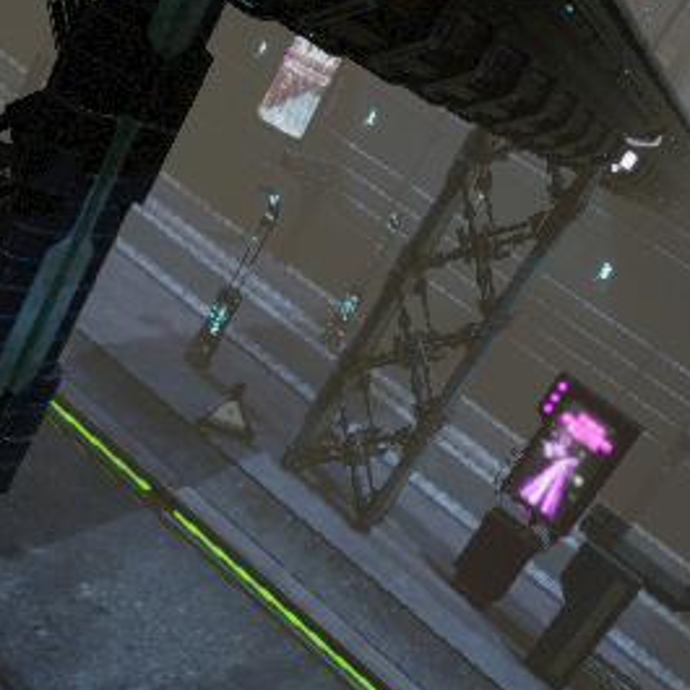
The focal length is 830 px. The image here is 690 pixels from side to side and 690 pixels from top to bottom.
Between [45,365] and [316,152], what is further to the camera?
[316,152]

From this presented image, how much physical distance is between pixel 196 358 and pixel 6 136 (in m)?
15.0

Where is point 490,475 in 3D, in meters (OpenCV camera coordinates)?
(5.09, 4.43, 27.94)

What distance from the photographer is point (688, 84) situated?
4121cm

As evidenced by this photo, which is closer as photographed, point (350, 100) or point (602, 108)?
point (602, 108)

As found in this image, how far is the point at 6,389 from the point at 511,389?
2718 centimetres

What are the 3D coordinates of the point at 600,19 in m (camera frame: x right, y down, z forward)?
(3.43, -4.33, 10.70)

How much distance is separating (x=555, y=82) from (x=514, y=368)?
22.2m

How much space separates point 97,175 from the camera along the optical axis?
6.42 metres

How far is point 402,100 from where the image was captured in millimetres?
33728

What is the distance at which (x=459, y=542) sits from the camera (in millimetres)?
22778

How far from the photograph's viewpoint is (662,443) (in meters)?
29.9

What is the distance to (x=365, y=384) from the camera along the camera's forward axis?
70.9 ft

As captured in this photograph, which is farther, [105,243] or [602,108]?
[602,108]

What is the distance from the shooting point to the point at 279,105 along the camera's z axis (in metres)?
36.5

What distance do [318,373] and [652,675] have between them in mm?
13755

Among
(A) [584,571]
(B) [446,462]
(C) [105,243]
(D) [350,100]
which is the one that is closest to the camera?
(C) [105,243]

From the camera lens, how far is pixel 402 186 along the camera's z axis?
112 ft

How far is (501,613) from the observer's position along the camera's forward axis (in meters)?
20.7

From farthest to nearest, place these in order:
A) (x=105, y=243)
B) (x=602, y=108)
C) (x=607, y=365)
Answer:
(x=607, y=365), (x=602, y=108), (x=105, y=243)

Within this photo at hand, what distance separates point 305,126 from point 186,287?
10.8 meters

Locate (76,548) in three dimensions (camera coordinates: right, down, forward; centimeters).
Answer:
(-522, 406, 1755)

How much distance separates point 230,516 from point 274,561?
6.55ft
